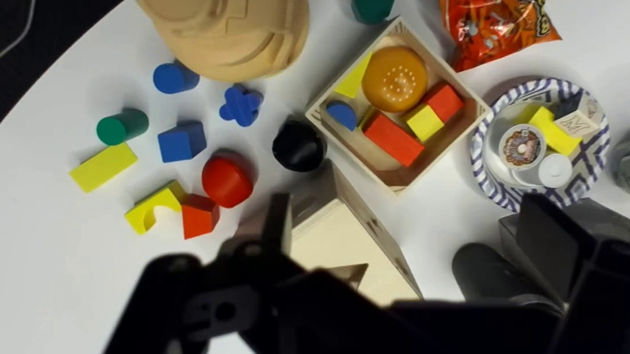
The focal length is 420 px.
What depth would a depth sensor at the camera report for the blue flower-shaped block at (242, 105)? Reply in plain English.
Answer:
Maybe 17.0 inches.
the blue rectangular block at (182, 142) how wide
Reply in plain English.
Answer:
Probably around 1.4 inches.
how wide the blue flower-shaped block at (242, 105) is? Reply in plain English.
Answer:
About 1.4 inches, judging by the image.
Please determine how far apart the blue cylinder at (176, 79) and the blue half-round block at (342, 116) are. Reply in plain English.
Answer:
I'd say 6.6 inches.
